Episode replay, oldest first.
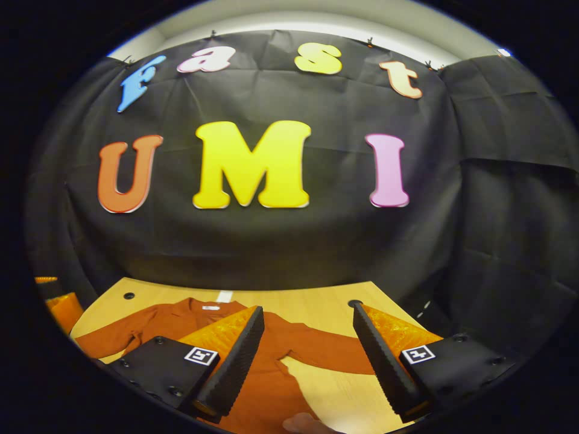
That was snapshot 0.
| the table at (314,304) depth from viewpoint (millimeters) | 582 |
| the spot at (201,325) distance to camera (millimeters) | 423 |
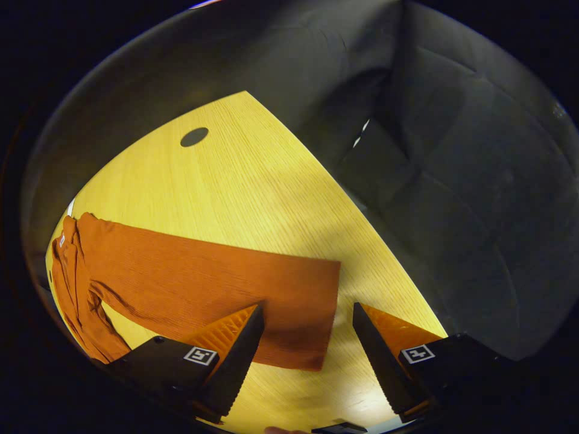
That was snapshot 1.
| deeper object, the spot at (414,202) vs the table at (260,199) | spot at (414,202) |
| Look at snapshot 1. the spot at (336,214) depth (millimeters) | 184 |
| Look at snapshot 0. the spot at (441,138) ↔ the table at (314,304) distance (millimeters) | 1009 |
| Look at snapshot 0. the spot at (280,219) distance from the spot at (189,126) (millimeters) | 485 |
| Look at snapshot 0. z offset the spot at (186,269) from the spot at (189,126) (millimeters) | 82 |
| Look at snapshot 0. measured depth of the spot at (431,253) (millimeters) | 704 |
